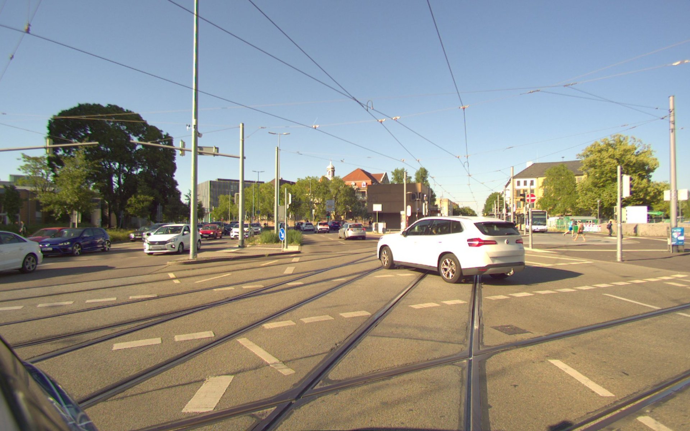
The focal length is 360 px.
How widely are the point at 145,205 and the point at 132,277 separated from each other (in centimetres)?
3088

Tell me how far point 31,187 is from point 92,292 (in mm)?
92472

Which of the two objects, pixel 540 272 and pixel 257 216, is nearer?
pixel 540 272

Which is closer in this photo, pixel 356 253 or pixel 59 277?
pixel 59 277

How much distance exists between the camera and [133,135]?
191 ft

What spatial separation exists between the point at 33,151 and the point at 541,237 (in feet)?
78.8

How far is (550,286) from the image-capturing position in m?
8.86

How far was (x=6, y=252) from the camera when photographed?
10734mm

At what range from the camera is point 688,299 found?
7.41m

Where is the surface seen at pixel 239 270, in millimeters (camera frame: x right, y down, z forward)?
(-3299, 1822, 11875)

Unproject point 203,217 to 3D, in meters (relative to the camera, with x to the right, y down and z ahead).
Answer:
(-30.28, 0.73, 79.63)

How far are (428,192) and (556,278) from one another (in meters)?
52.3

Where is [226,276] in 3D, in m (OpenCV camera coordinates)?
(-3.38, 1.80, 10.69)

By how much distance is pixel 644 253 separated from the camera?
19.4 metres

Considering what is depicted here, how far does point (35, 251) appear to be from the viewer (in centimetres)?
1194

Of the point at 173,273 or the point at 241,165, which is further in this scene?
the point at 241,165

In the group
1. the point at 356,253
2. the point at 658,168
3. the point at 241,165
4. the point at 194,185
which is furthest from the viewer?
the point at 658,168

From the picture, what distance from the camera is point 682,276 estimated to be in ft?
33.9

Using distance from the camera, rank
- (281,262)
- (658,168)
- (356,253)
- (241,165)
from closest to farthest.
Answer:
(281,262) < (356,253) < (241,165) < (658,168)

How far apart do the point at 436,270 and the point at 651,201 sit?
95921 mm

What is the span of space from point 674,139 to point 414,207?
134ft

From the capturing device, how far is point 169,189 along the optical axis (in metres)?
58.9

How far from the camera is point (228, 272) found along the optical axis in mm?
11389
